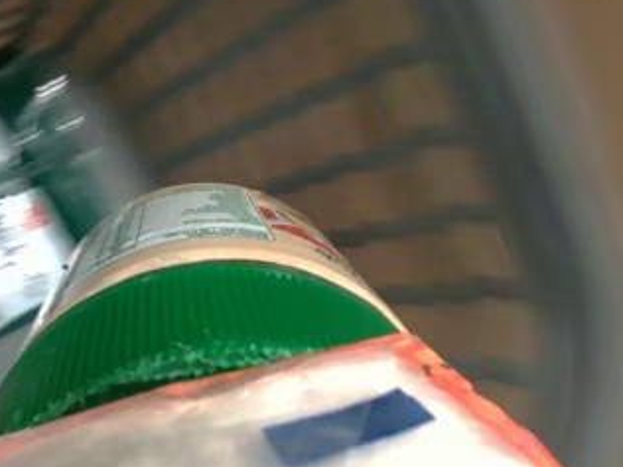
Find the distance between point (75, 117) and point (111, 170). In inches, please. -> 1.5 in
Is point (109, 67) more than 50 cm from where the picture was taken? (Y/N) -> N
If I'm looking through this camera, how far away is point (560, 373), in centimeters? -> 26.1 cm
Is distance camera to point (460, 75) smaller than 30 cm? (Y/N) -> Y
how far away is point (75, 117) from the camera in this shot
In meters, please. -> 0.361 m
